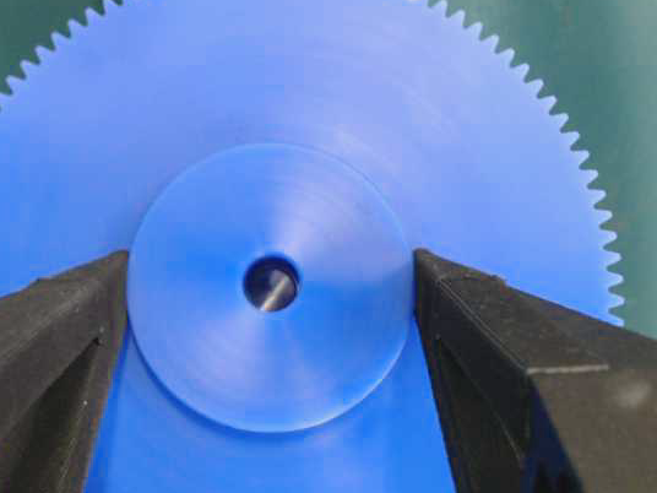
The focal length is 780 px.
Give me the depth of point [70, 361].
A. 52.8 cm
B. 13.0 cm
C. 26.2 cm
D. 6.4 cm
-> B.
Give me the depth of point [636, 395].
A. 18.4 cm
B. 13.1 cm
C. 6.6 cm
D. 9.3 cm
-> D.
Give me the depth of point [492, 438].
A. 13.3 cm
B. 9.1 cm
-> A.
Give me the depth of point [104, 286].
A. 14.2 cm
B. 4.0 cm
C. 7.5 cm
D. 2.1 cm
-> A.
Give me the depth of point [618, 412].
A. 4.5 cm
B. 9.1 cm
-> B.
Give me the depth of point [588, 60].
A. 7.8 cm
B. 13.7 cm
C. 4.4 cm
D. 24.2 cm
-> D.
